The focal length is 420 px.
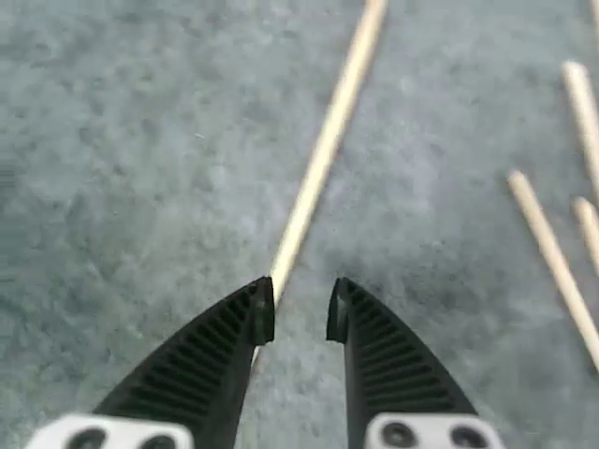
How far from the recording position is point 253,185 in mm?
158

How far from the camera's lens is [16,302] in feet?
0.525

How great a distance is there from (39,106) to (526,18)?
181mm

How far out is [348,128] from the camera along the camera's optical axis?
158 mm

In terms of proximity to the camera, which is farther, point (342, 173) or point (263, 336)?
point (342, 173)

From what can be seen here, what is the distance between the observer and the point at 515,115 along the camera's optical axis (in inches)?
6.36

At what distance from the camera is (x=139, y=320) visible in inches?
6.44

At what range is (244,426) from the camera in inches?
6.85

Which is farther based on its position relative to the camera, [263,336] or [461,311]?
[461,311]

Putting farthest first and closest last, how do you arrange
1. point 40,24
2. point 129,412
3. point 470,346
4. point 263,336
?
point 470,346
point 40,24
point 263,336
point 129,412

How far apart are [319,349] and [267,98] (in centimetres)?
10.0

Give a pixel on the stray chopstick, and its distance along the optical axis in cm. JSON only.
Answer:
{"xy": [325, 140], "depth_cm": 15.8}

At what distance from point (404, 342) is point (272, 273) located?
0.072 m

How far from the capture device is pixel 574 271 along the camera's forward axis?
17.1 centimetres

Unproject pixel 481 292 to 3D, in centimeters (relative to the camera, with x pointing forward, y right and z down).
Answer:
(17.0, 7.0, 2.7)

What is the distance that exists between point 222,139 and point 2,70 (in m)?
0.080

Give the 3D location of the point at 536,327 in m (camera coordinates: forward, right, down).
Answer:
(0.174, 0.094, 0.042)

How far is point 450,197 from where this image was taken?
164 millimetres
